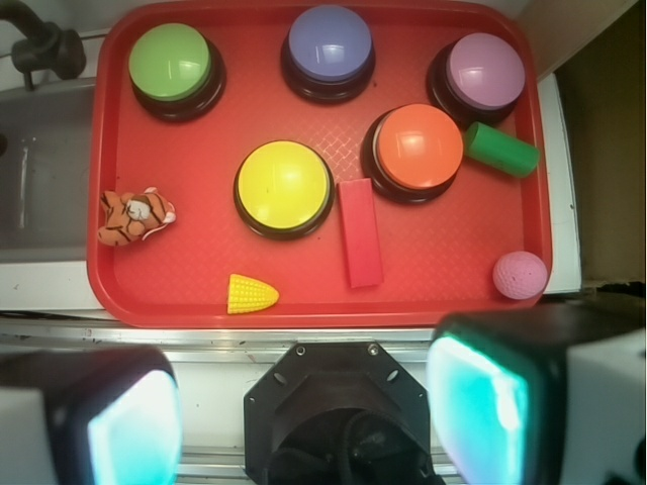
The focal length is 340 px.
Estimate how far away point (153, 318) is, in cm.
27.4
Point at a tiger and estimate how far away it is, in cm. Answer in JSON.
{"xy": [133, 216], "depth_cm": 26.1}
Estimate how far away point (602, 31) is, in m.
0.240
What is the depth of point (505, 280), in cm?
27.4
